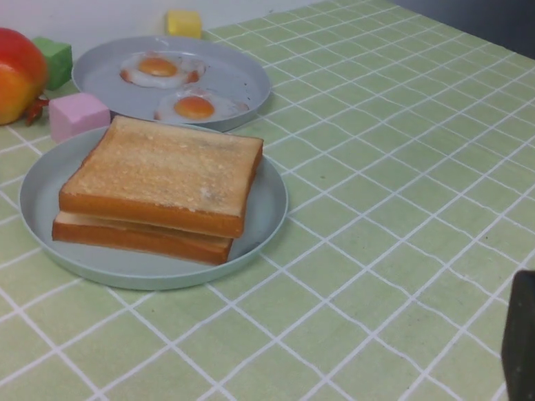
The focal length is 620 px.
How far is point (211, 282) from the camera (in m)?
0.409
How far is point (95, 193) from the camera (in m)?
0.388
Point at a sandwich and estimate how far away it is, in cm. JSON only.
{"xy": [155, 191], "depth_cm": 40.1}
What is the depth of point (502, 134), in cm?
65.2
